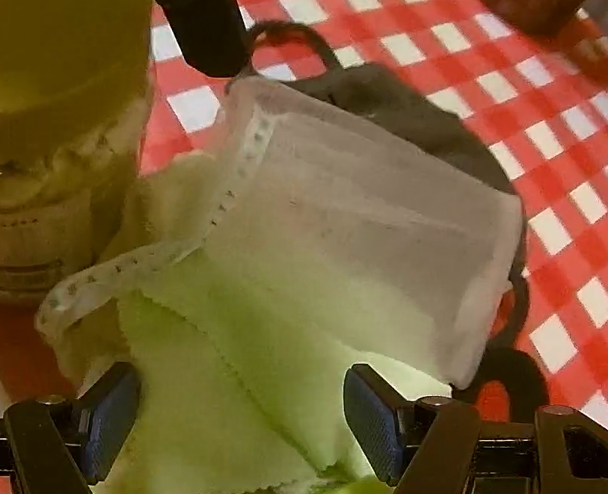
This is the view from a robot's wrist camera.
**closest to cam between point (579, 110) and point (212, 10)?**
Point (212, 10)

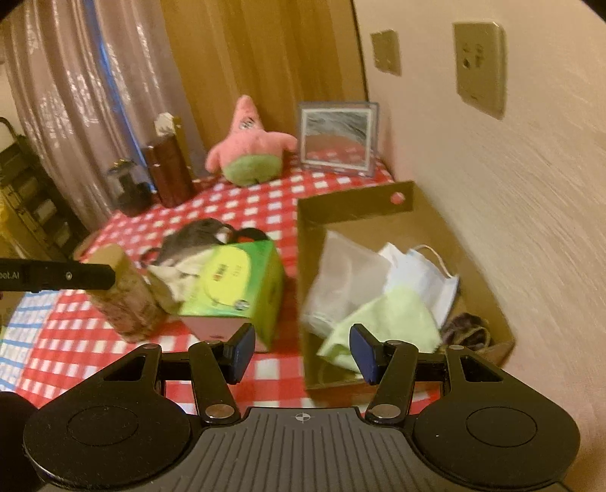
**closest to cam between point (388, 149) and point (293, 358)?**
Point (293, 358)

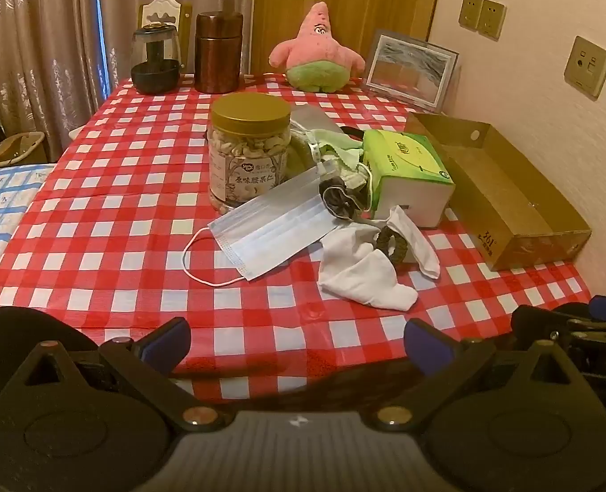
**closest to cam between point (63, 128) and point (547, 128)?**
Point (547, 128)

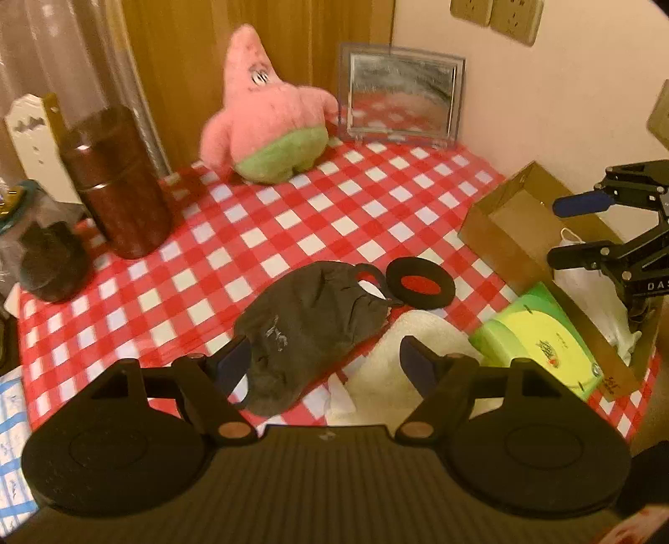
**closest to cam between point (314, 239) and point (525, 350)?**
Point (525, 350)

